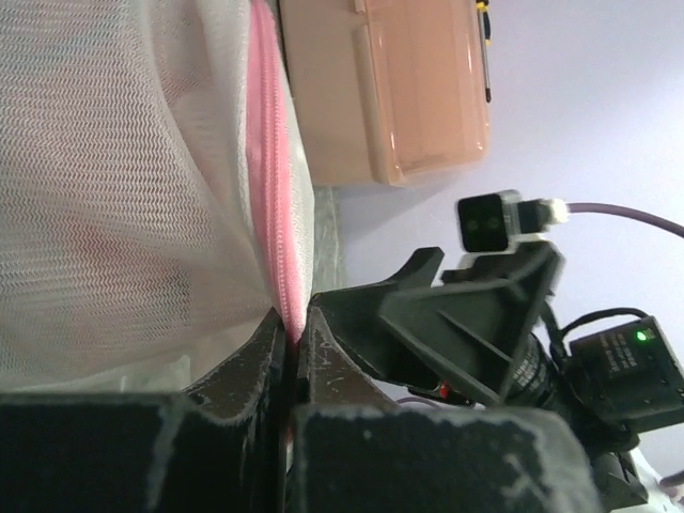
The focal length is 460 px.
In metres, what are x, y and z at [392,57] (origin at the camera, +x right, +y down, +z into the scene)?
(0.053, -0.211, 0.492)

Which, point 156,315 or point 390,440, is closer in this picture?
point 390,440

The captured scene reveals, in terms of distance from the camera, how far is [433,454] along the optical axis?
0.03 m

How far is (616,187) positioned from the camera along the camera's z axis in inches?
25.71

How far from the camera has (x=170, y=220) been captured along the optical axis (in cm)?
14.2

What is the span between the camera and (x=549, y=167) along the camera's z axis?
0.67 m

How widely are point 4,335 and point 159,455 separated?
158mm

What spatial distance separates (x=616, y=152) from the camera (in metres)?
0.65

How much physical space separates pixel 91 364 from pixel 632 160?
2.315ft

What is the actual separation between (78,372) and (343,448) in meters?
0.17

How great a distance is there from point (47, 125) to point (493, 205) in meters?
0.28

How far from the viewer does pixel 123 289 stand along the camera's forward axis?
0.498ft

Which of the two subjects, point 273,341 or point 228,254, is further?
point 228,254

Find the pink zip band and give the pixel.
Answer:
(277, 229)

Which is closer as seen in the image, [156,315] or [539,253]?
[156,315]

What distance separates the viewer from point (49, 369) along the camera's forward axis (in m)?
0.16

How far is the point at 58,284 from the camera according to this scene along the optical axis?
14.5cm

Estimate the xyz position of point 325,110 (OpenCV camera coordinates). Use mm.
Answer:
(-19, -164, 521)
